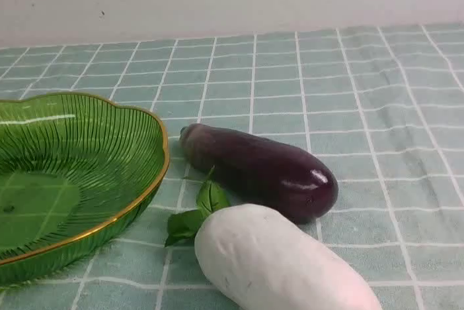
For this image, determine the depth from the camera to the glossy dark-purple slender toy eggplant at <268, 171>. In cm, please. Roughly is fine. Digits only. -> 39
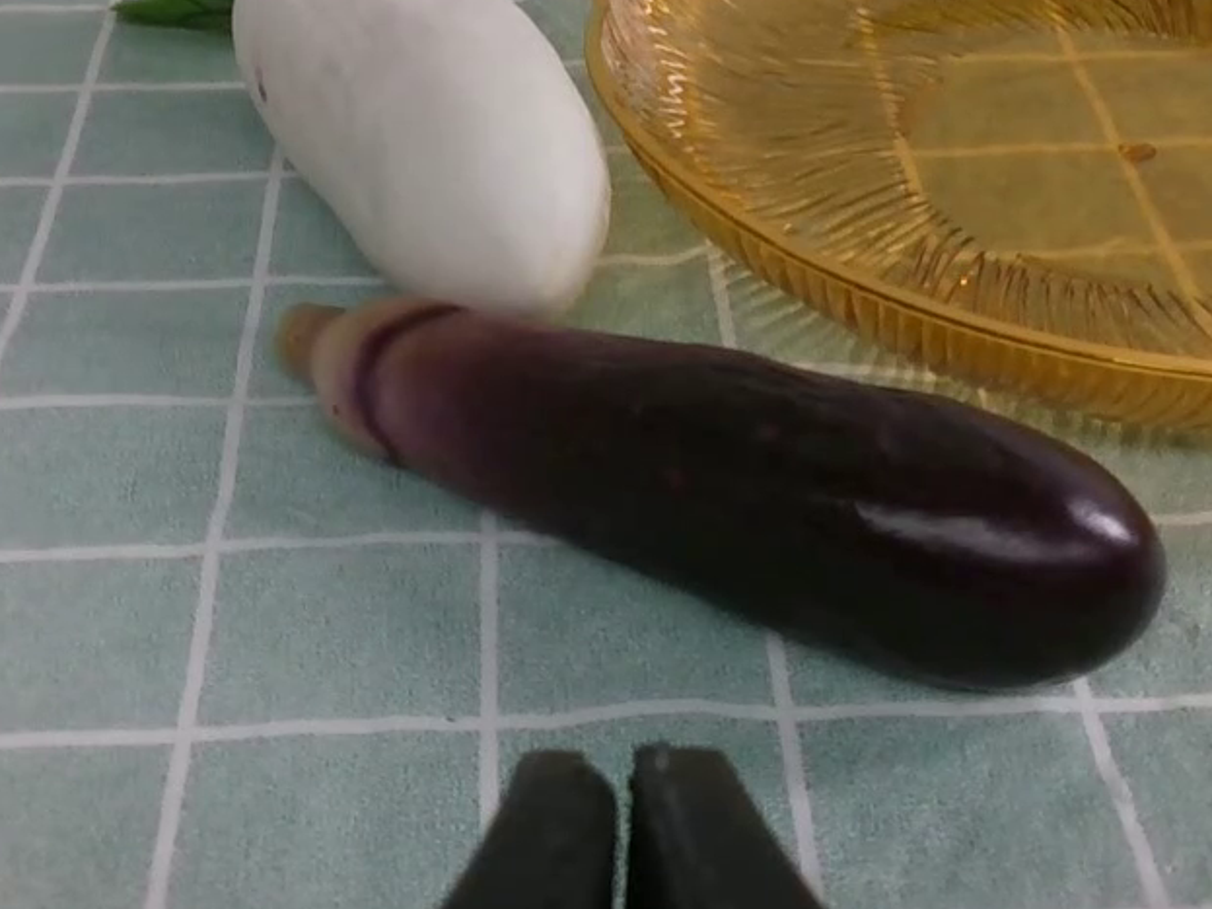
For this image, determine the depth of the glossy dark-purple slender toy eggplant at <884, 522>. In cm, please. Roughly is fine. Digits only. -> 25
